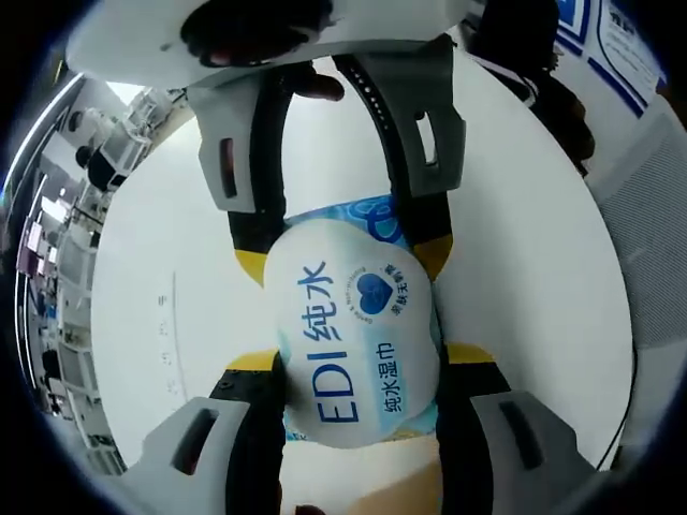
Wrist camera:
Judging by eye, the white round table @ <161, 247> is 10.7 inches from the camera.
Of the surface at <337, 153> and the surface at <346, 444>, the camera is closer to the surface at <346, 444>.
Comparing the surface at <487, 205> with the surface at <379, 380>, the object at greater depth is the surface at <487, 205>.
Between the surface at <172, 252> and the surface at <330, 415>, the greater distance from the camera belongs to the surface at <172, 252>.
Measured from the camera, the surface at <276, 230> is 3.9 inches away.
The distance separating the surface at <337, 153> and the white round table @ <161, 247> is roughly 12.2 inches.
The vector from the surface at <172, 252> to the surface at <487, 205> has a length of 16.0 inches.
